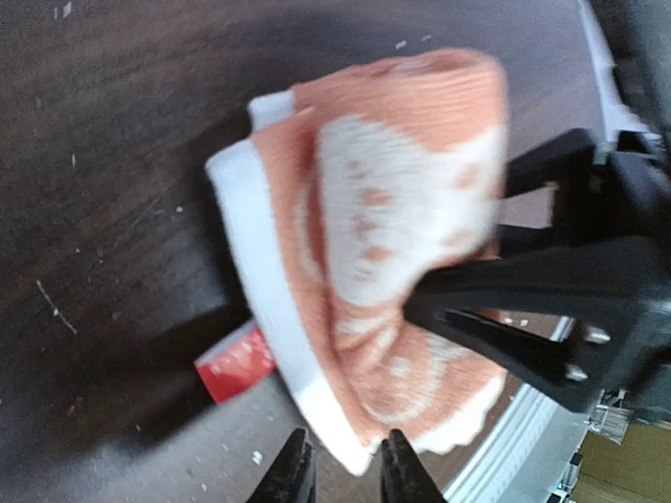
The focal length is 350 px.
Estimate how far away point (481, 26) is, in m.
0.17
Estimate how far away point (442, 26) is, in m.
0.15
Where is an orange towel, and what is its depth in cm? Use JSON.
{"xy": [362, 186], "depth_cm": 7.9}
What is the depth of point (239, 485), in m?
0.11
